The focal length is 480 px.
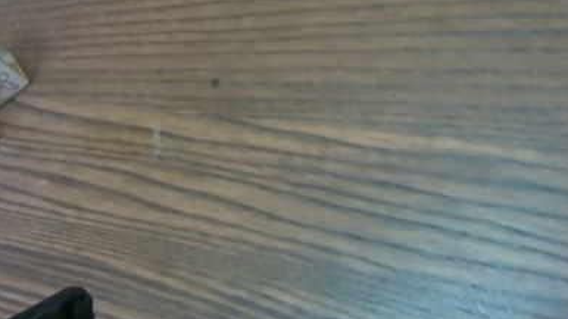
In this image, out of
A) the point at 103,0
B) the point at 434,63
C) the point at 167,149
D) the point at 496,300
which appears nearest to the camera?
the point at 496,300

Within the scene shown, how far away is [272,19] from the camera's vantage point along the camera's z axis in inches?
9.08

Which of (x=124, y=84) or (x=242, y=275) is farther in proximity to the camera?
(x=124, y=84)

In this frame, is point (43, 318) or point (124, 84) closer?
point (43, 318)

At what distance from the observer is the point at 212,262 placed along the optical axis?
7.38 inches

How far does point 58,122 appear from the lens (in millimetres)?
247

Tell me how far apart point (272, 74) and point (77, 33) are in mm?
125

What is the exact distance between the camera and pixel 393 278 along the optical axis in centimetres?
16.2

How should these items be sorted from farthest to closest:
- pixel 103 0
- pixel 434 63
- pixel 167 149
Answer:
pixel 103 0, pixel 167 149, pixel 434 63

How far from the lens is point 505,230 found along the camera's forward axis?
0.155m

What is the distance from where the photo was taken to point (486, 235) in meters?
0.157

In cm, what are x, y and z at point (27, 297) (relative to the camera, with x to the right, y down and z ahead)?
(-10.3, 5.6, 20.8)

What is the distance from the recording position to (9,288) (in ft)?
0.700

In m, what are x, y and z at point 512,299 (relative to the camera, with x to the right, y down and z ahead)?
(0.073, 0.045, 0.146)

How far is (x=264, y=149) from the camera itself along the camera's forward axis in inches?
7.91

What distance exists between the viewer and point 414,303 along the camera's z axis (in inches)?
6.14

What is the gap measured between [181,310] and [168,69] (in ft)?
0.378

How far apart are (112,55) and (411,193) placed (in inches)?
6.77

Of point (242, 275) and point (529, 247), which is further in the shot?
point (242, 275)

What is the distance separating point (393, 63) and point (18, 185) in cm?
18.1

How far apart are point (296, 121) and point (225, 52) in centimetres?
5.7

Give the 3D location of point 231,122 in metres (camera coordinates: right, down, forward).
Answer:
(-0.022, -0.016, 0.212)
